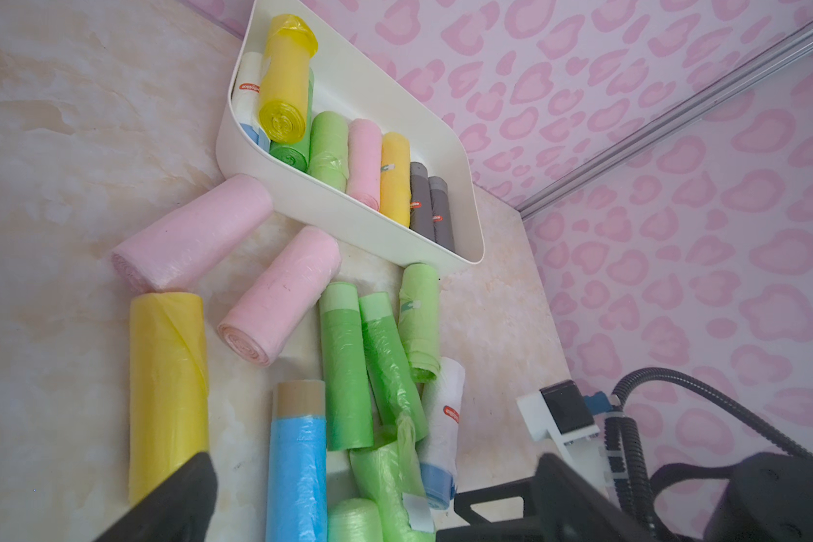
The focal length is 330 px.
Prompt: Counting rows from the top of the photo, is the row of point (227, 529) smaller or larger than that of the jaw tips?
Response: The row number is larger for point (227, 529).

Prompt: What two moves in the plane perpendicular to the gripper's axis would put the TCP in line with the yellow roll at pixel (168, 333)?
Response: To center the yellow roll at pixel (168, 333) on the tool axis, the gripper moves 5.3 inches to the left and 1.4 inches down.

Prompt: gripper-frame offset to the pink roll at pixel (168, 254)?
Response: It needs 5.7 inches to the left, 0.1 inches up and 6.1 inches forward.

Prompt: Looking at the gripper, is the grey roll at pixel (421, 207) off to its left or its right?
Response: The answer is right.

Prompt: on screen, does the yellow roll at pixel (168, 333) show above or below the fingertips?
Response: In the picture, the yellow roll at pixel (168, 333) is above the fingertips.

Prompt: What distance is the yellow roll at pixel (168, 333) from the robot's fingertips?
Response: Around 7.1 inches, I'd say.

